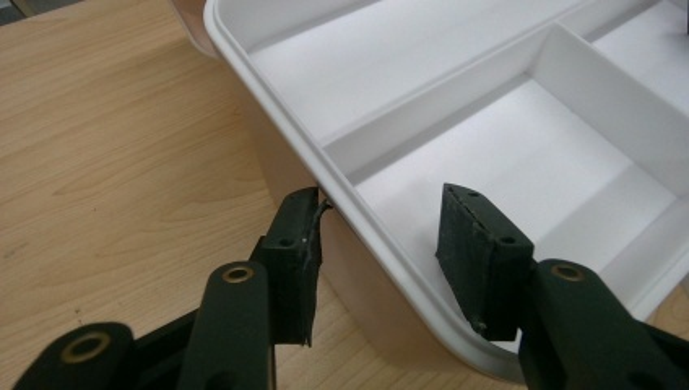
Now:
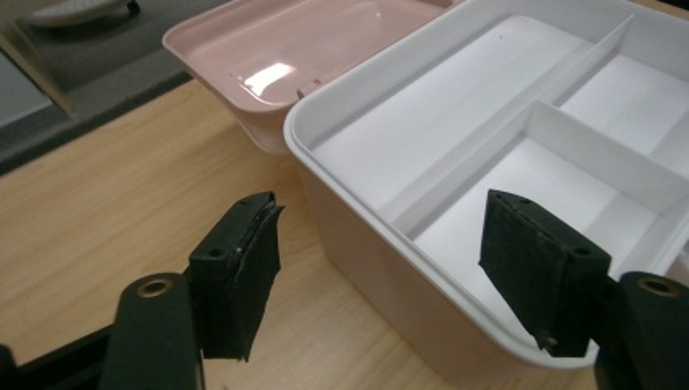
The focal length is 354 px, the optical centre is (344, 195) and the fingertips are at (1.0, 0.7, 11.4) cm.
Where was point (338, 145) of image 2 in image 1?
[285, 54]
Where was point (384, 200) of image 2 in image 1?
[327, 132]
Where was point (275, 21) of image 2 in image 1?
out of view
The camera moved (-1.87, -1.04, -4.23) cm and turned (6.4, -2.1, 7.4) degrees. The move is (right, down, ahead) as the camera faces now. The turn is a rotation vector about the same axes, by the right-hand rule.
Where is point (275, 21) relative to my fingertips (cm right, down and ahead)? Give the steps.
Match in image 1: out of view, so can't triangulate
Depth ≈ 30.2 cm
Right of the camera = (x − centre x) × depth ÷ focal length = (275 − 344) × 30.2 ÷ 354 = -5.9 cm
Down from the camera = (y − centre y) × depth ÷ focal length = (21 − 195) × 30.2 ÷ 354 = -14.8 cm
Offset = (right, down, depth) − fingertips = (-5.9, -14.8, 30.2) − (1.0, 0.7, 11.4) = (-6.9, -15.5, 18.8) cm
Between the fingers? no
